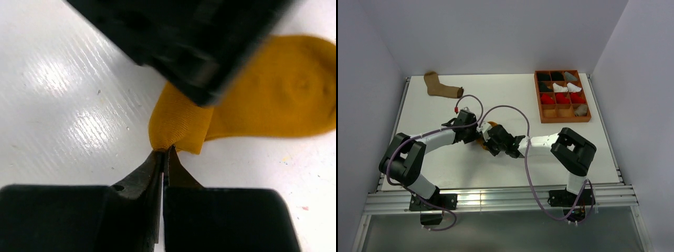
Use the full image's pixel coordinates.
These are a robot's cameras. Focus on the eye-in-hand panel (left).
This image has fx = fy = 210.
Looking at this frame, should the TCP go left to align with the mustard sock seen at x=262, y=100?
No.
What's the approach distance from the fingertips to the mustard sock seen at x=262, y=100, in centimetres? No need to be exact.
4cm forward.
